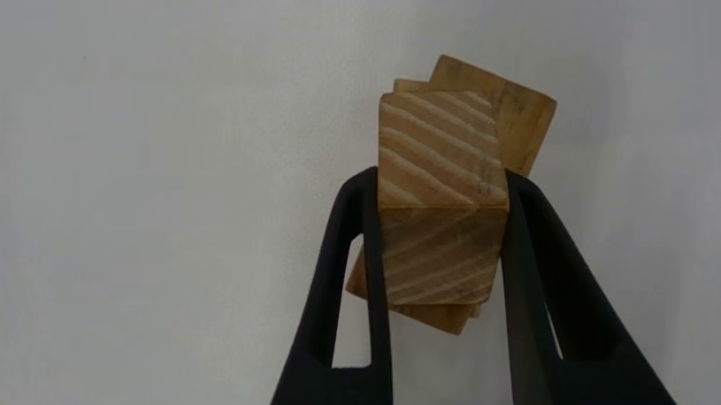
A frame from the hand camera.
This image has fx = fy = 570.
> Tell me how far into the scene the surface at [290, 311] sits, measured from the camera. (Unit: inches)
about 6.8 inches
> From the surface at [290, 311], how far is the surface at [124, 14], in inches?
about 3.9 inches
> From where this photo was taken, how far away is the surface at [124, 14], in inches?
about 6.7 inches
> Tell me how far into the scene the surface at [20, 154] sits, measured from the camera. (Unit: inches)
about 6.9 inches
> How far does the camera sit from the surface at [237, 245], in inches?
about 6.8 inches
